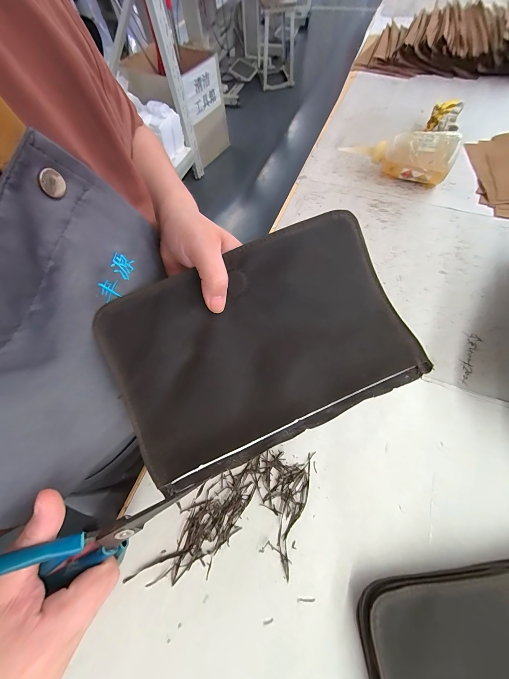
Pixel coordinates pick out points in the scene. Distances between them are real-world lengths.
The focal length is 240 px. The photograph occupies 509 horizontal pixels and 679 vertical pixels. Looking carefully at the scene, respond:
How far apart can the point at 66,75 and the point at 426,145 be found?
0.46 metres

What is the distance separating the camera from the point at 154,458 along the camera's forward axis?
0.17 meters

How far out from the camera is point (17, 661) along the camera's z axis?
130mm

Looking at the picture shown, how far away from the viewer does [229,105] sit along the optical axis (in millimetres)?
1977

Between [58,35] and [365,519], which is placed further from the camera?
[365,519]

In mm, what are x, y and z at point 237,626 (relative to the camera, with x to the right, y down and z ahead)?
(-14, 232, 197)

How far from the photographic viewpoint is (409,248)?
0.35 meters

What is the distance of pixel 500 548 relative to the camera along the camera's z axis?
0.688ft

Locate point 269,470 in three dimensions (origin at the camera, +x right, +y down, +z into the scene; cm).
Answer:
(1.5, 12.9, 24.0)

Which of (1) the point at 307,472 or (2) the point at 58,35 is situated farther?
(1) the point at 307,472

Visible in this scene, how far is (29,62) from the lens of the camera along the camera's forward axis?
0.428 feet

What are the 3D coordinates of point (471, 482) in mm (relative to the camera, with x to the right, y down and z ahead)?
(208, 137, 234)

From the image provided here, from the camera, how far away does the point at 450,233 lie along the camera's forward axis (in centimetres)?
36.5

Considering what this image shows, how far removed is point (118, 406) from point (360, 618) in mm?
252

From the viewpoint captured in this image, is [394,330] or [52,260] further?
[394,330]

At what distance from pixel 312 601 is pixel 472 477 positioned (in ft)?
0.61

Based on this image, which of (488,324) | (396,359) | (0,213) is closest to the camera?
(0,213)

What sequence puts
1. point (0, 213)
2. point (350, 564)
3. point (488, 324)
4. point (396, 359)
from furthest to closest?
point (488, 324) → point (350, 564) → point (396, 359) → point (0, 213)

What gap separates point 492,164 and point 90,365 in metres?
0.65

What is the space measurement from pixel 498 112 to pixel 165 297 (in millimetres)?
913

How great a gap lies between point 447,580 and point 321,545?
93 millimetres

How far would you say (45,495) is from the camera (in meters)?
0.15

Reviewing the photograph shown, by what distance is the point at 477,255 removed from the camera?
1.145 feet
